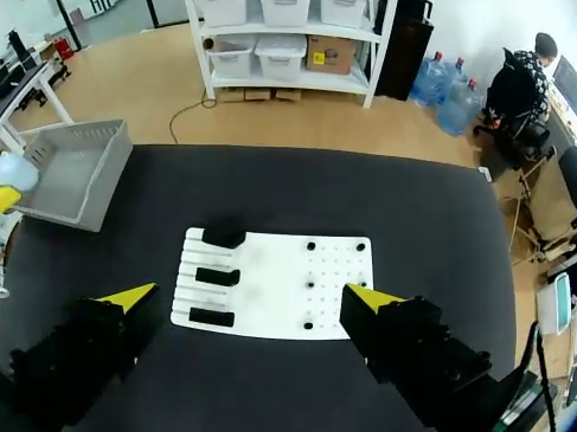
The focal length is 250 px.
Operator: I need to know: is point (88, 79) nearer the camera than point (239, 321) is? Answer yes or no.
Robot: No
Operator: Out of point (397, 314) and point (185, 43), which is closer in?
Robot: Point (397, 314), I think.
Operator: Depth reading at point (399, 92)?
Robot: About 164.0 centimeters.
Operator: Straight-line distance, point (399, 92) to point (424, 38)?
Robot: Close to 52.3 centimeters.
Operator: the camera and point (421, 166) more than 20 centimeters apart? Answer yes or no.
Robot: Yes
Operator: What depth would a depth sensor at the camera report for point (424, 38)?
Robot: It's 116.4 centimeters away.
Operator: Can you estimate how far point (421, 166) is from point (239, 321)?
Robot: That's roughly 45.5 centimeters.
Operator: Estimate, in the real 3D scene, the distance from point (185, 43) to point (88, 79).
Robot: Estimated: 126.3 centimeters.
